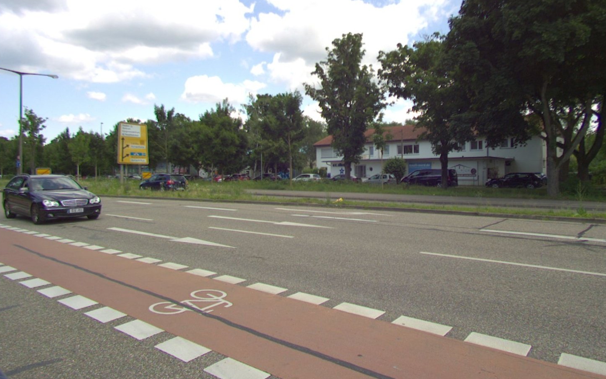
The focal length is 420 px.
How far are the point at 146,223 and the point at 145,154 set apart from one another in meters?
36.1

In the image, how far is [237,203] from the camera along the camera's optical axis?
62.2ft

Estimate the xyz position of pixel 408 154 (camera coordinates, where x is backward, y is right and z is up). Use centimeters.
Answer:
(-5968, 1545, 485)

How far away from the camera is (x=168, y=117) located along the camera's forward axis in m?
47.6

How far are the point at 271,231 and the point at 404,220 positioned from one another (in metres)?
3.94

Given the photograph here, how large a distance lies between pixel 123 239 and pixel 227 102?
152ft

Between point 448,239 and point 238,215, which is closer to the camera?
point 448,239

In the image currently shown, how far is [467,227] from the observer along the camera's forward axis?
10132 mm

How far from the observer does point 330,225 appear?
11032mm

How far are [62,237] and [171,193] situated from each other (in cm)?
1334

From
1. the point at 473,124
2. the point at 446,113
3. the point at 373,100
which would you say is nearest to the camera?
the point at 473,124

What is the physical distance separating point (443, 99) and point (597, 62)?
1129 centimetres

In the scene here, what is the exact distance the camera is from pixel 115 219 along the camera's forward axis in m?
13.8

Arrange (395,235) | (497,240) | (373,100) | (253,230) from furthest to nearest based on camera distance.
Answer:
(373,100), (253,230), (395,235), (497,240)

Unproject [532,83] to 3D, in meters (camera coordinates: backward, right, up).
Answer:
(-19.98, 11.39, 5.09)

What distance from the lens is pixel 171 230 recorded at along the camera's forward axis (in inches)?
429

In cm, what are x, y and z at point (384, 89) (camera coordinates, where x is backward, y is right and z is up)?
(-3778, 756, 895)

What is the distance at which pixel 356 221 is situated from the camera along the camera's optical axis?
1161 centimetres

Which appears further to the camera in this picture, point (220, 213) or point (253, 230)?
point (220, 213)

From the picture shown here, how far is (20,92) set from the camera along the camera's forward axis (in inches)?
1443

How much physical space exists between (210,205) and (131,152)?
30009 millimetres

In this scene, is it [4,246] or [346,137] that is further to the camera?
[346,137]

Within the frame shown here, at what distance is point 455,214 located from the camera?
13.0m
